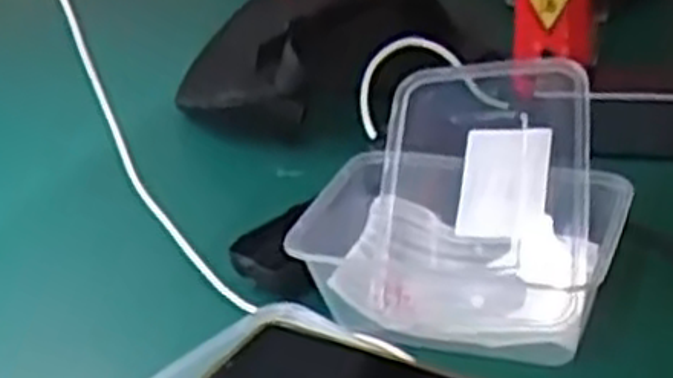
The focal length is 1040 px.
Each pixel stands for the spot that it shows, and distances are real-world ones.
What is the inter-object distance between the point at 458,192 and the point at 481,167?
21 millimetres

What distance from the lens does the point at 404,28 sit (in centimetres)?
79.1

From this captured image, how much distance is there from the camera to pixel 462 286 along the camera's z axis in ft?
1.91

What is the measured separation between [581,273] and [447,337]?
0.09 metres

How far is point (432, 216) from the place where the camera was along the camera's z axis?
627mm

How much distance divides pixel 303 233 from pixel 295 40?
0.746 feet

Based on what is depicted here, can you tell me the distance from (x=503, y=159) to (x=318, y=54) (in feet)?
0.71

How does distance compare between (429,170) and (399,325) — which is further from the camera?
(429,170)

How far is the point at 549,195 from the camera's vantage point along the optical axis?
58.8 cm

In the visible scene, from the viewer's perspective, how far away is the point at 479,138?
618 mm

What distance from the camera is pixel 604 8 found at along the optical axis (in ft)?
3.17

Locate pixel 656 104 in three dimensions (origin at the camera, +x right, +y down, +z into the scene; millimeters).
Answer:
(224, -59, 707)

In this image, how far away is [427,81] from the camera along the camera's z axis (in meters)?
0.65

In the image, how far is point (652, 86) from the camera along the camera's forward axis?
0.71 meters

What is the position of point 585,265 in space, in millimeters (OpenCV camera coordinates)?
(143, 44, 585)

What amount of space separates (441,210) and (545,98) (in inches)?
5.92

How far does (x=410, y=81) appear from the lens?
653mm

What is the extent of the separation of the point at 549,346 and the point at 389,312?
0.304 ft

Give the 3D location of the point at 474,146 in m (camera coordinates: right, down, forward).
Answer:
(0.083, -0.026, 0.620)
